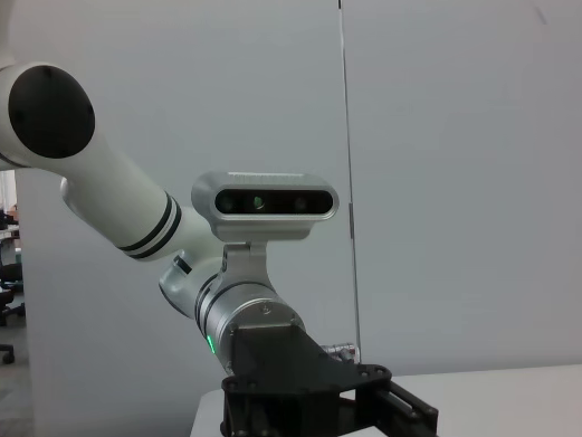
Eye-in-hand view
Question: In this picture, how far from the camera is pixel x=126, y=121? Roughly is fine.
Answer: around 822 mm

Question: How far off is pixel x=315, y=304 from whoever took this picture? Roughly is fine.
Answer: around 845 mm

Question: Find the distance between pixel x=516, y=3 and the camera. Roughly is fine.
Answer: around 798 mm

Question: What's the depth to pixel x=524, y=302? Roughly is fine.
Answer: around 839 mm

